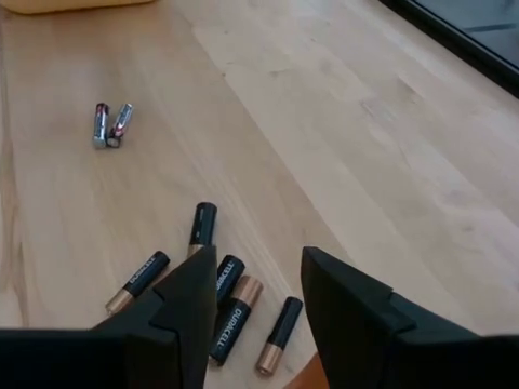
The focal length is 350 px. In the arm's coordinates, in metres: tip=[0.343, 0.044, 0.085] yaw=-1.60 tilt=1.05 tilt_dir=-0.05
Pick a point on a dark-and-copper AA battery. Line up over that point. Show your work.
Dark-and-copper AA battery: at (234, 314)
Going straight down, the gripper lands at: (240, 349)
Gap right in the image ≈ -0.003 m
Gap up in the image ≈ 0.015 m
Image right, in the arm's axes = (cos(yaw), sin(yaw)) = (cos(-1.60), sin(-1.60)) = (-0.029, -1.000)
Image up, in the arm's axes = (-sin(yaw), cos(yaw)) = (1.000, -0.029)
Move = gap right · image right + gap up · image up = -0.003 · (-0.029, -1.000) + 0.015 · (1.000, -0.029) = (0.015, 0.003) m
Goal = tip + move = (0.343, 0.044) + (0.015, 0.003) = (0.358, 0.047) m
Length of the move = √(0.015² + 0.003²) = 0.015 m
Lined up before moving (within 0.02 m)? 0.015 < 0.02, so yes
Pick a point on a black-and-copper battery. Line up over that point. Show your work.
Black-and-copper battery: at (155, 265)
Going straight down, the gripper lands at: (240, 349)
Gap right in the image ≈ -0.048 m
Gap up in the image ≈ 0.042 m
Image right, in the arm's axes = (cos(yaw), sin(yaw)) = (cos(-1.60), sin(-1.60)) = (-0.029, -1.000)
Image up, in the arm's axes = (-sin(yaw), cos(yaw)) = (1.000, -0.029)
Move = gap right · image right + gap up · image up = -0.048 · (-0.029, -1.000) + 0.042 · (1.000, -0.029) = (0.043, 0.047) m
Goal = tip + move = (0.343, 0.044) + (0.043, 0.047) = (0.386, 0.091) m
Length of the move = √(0.043² + 0.047²) = 0.064 m
Lined up before moving (within 0.02 m)? 0.064 ≥ 0.02, so no
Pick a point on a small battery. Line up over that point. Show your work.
Small battery: at (102, 107)
Going straight down, the gripper lands at: (240, 349)
Gap right in the image ≈ -0.106 m
Gap up in the image ≈ 0.173 m
Image right, in the arm's axes = (cos(yaw), sin(yaw)) = (cos(-1.60), sin(-1.60)) = (-0.029, -1.000)
Image up, in the arm's axes = (-sin(yaw), cos(yaw)) = (1.000, -0.029)
Move = gap right · image right + gap up · image up = -0.106 · (-0.029, -1.000) + 0.173 · (1.000, -0.029) = (0.176, 0.101) m
Goal = tip + move = (0.343, 0.044) + (0.176, 0.101) = (0.519, 0.145) m
Length of the move = √(0.176² + 0.101²) = 0.203 m
Lined up before moving (within 0.02 m)? 0.203 ≥ 0.02, so no
